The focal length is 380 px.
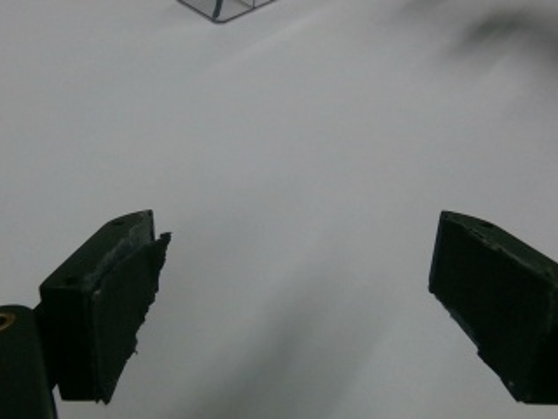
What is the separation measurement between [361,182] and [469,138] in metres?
0.101

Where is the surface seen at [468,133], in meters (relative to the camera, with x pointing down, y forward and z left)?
(-0.055, 0.282, -0.138)

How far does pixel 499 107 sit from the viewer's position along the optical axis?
0.307 metres

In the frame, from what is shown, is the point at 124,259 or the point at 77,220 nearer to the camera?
the point at 124,259

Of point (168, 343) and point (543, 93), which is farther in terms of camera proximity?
point (543, 93)

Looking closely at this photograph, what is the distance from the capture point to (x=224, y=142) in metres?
0.240

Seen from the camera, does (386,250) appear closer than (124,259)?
No

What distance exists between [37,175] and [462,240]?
8.40 inches

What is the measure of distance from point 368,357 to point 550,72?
1.082 ft

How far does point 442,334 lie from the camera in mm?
187

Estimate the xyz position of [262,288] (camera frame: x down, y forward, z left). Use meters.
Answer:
(0.039, 0.186, 0.008)

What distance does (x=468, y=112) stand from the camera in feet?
0.974

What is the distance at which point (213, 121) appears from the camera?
0.250 meters

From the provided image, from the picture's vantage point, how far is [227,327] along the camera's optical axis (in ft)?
0.565

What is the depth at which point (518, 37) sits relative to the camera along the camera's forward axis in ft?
1.251

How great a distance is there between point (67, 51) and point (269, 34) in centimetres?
16.0

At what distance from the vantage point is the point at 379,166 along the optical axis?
248 mm

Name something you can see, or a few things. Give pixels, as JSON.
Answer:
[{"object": "holder", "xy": [229, 7]}]
